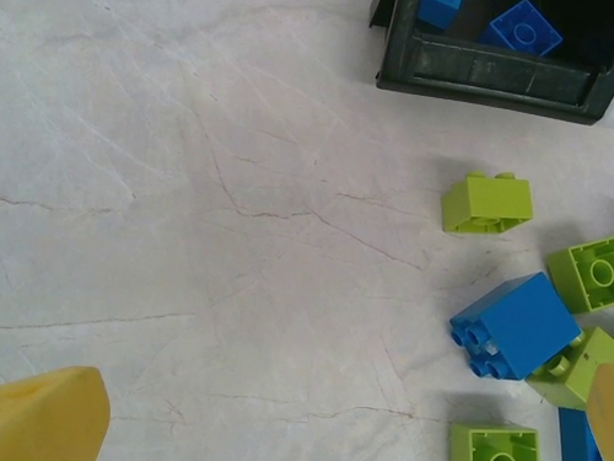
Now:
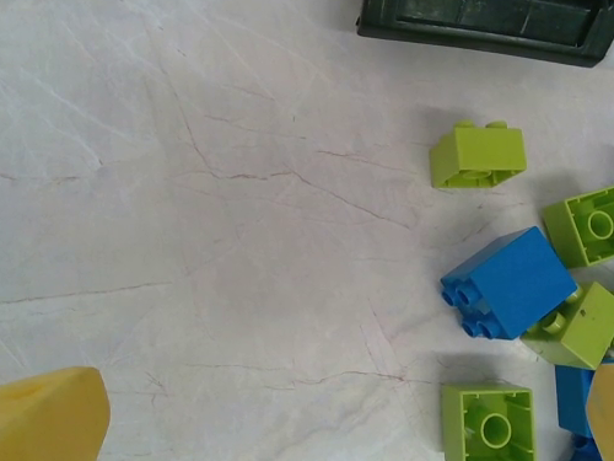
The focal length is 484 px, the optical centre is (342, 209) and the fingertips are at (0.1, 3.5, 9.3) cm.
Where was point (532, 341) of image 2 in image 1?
[537, 383]
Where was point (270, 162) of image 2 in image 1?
[292, 203]
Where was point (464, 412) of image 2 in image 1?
[473, 450]
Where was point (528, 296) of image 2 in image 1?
[533, 339]
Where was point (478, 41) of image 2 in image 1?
[487, 97]
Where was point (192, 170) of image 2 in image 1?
[218, 207]
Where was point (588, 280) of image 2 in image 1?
[591, 326]
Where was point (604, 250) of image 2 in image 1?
[606, 297]
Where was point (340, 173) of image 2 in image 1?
[357, 215]
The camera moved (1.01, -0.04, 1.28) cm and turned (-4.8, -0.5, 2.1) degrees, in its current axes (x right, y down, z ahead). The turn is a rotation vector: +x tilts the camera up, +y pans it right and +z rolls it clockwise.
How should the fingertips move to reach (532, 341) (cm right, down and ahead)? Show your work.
In image 1: (537, 383)
Lens distortion: small, but the parallax is too slight for a reliable depth
Estimated depth ≈ 21.4 cm
Right of the camera = (x - centre x) * depth / focal length = (532 - 342) * 21.4 / 484 = 8.4 cm
Down from the camera = (y - centre y) * depth / focal length = (341 - 209) * 21.4 / 484 = 5.8 cm
Offset = (right, down, depth) - fingertips = (8.4, 5.8, 21.4) - (0.1, 3.5, 9.3) = (8.3, 2.3, 12.1) cm
Would closing now pinch that exact spot? no
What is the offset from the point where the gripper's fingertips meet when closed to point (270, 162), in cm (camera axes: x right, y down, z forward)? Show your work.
In image 1: (292, 203)
Lens distortion: small
With the camera's turn undone = (292, 203) rotated by (4.8, 0.5, -2.1) degrees = (295, 164)
Shift in x = 295 - 270 = 25 px
Pixels from centre = 295 - 342 = -47 px
Depth = (focal length * move right - pixels from centre * move ahead) / shift = (484 * 1.01 - (-47) * 1.28) / 25 = (488.84 - (-60.16)) / 25 = 549 / 25 = 22.0 cm
Right of the camera = (x - centre x) * depth / focal length = (270 - 342) * 22.0 / 484 = -3.3 cm
Down from the camera = (y - centre y) * depth / focal length = (162 - 209) * 22.0 / 484 = -2.1 cm
Offset = (right, down, depth) - fingertips = (-3.3, -2.1, 22.0) - (0.1, 3.5, 9.3) = (-3.4, -5.6, 12.7) cm
Would closing now pinch that exact spot? no
